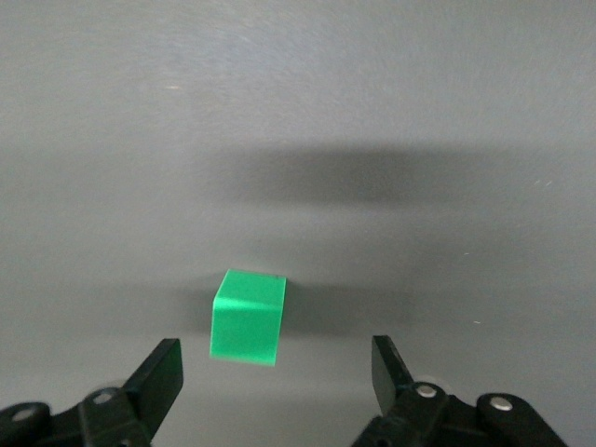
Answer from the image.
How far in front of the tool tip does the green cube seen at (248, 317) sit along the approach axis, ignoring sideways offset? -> Roughly 1.5 centimetres ahead of the tips.
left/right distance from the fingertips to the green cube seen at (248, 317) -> Roughly 1.6 centimetres left for the green cube seen at (248, 317).
